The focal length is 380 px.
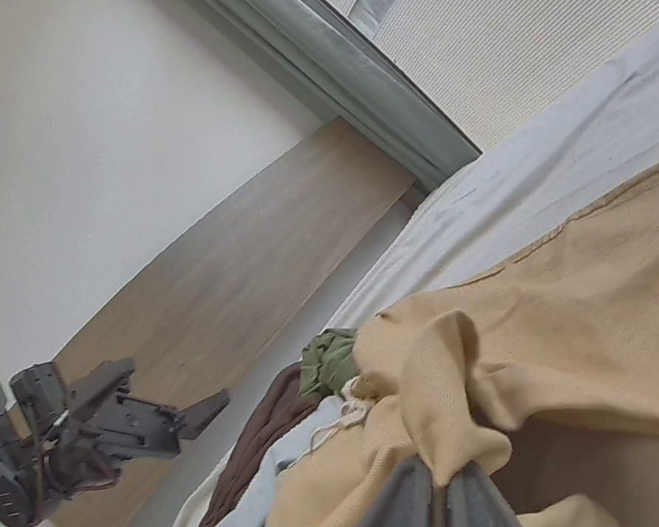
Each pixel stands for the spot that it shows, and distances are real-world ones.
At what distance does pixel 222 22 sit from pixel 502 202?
4.829 feet

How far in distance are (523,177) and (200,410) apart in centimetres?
51.3

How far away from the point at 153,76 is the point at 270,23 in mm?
458

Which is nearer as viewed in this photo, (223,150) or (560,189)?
(560,189)

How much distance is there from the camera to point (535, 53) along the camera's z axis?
2.944 feet

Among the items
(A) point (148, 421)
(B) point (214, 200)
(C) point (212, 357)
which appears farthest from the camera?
(B) point (214, 200)

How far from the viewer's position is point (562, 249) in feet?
0.881

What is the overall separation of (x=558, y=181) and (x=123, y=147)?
125.4 cm

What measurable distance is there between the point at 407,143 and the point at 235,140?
0.597 metres

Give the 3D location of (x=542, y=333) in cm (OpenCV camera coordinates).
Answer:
(13.2, 4.5, 21.4)

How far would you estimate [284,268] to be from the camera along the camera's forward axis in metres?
1.144

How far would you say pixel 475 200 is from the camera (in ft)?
2.299

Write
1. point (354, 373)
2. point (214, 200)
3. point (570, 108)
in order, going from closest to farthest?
point (354, 373)
point (570, 108)
point (214, 200)

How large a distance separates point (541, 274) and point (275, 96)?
137.9cm

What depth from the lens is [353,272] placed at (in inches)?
49.22

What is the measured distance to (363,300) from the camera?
0.873 metres

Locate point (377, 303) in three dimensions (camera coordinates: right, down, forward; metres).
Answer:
(0.090, 0.077, 0.728)

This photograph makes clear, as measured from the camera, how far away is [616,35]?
709 mm

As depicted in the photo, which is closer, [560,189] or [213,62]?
[560,189]

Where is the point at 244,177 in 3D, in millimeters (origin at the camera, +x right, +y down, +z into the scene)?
(-283, -278, 1271)

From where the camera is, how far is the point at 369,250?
1305 mm

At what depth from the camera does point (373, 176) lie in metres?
1.358
